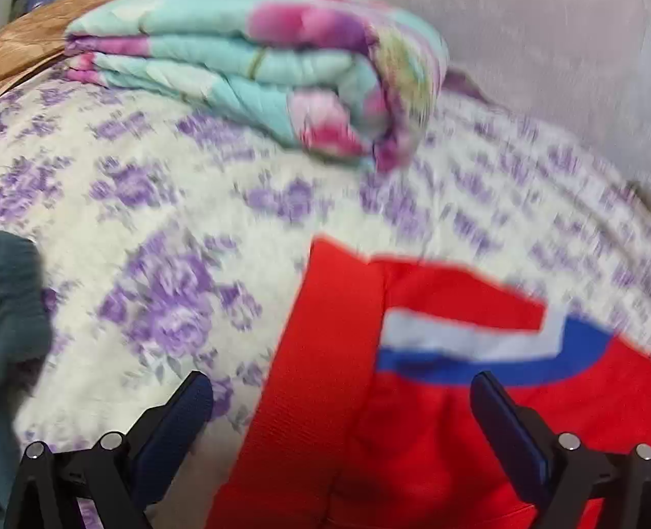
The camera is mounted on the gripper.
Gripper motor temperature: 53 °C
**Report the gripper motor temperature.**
53 °C

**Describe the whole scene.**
A red garment with white and blue stripes lies on a white sheet with a purple floral print. A folded turquoise and pink patterned blanket sits at the back, with a plain greyish surface behind it. Two dark gripper fingers reach in from the bottom, and some dark teal fabric shows at the left edge.

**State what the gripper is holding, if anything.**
Nothing; its jaws are open.

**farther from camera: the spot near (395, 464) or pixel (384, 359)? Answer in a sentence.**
Depth comparison of the spot near (395, 464) and pixel (384, 359): the farther is pixel (384, 359).

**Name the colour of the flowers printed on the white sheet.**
Purple

